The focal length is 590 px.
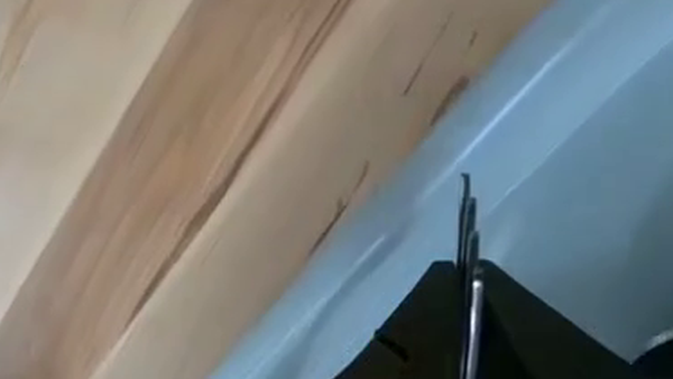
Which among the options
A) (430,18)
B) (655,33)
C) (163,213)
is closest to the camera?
(655,33)

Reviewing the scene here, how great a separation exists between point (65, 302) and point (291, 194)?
0.10 meters

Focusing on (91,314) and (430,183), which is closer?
(430,183)

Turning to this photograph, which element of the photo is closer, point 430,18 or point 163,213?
point 430,18

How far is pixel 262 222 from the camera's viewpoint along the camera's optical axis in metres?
0.18

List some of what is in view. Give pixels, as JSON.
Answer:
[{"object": "thin metal utensil", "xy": [466, 246]}]

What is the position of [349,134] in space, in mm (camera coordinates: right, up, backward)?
(4, 15, -159)

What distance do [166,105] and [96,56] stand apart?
0.03 meters

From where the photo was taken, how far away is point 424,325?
0.08 m

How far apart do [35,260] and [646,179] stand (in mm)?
206

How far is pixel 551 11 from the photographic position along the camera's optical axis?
0.361 ft

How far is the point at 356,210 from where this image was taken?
0.16 metres

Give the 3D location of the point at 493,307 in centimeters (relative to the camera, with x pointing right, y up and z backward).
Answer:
(2.3, -1.7, -8.1)

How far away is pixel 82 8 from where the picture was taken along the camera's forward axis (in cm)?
19.3

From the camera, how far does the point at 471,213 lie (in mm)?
136

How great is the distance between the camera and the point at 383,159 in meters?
0.16

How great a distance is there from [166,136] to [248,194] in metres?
0.03

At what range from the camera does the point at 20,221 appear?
0.22 m
